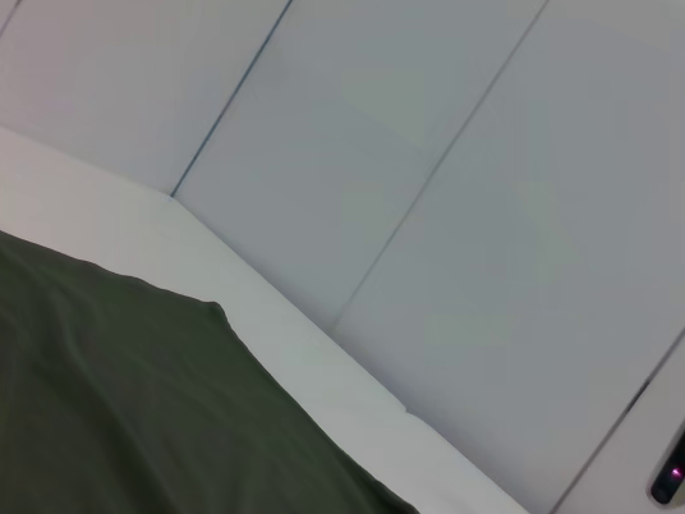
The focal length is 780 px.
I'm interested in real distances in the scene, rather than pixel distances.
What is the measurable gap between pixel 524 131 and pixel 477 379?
33.2 centimetres

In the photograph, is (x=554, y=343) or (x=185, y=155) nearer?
(x=554, y=343)

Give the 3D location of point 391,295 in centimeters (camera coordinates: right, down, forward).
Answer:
(6.9, 5.5, 108.8)

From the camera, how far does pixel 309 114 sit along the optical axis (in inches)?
47.40

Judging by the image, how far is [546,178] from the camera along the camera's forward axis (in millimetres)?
1008

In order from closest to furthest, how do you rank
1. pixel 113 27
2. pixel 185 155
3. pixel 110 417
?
pixel 110 417 < pixel 113 27 < pixel 185 155

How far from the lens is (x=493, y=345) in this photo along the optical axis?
1004 millimetres

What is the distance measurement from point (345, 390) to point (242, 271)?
297mm

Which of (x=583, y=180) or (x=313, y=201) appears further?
(x=313, y=201)

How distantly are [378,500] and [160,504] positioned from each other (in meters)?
0.247

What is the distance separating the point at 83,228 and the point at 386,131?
18.61 inches

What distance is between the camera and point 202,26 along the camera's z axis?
1.160 m

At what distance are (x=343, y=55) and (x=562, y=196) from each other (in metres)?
0.413

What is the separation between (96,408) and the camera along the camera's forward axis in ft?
1.642

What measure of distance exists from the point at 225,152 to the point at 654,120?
0.651 m

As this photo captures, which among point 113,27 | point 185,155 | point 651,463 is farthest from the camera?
point 185,155

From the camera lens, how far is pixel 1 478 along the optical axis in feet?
1.266

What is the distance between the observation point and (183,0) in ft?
3.652

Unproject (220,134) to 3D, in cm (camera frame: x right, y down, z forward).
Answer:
(-20.1, -20.1, 127.6)

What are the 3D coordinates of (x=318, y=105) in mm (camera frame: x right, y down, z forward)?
(-36, -234, 1199)

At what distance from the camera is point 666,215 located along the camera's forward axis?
0.928 meters

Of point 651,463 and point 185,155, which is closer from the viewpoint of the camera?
point 651,463

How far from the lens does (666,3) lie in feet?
3.178
